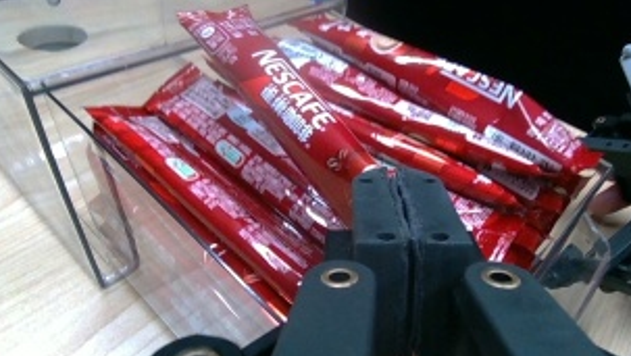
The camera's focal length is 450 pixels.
Q1. distance the surface at (246, 213) and the surface at (594, 325)
A1. 20.7 centimeters.

Q2. distance the surface at (178, 178) and the surface at (473, 288)
A2. 10.7 centimeters.

Q3. distance the surface at (230, 207) and the surface at (200, 271)
A3. 2.4 centimeters.

Q4. Distance of the surface at (178, 178) from the lens?
A4. 14.9 centimeters.

Q5. Which lies at a shorter distance from the camera: the surface at (323, 232) or the surface at (473, 288)?
A5. The surface at (473, 288).

Q6. Is the surface at (230, 207) set back farther from the camera than the surface at (594, 325)? True or false?
A6. False.

Q7. What's the camera's distance to the surface at (200, 271)?
A7. 14.6 centimeters.

Q8. Say the depth of the surface at (246, 213).
A8. 14.1 centimeters.

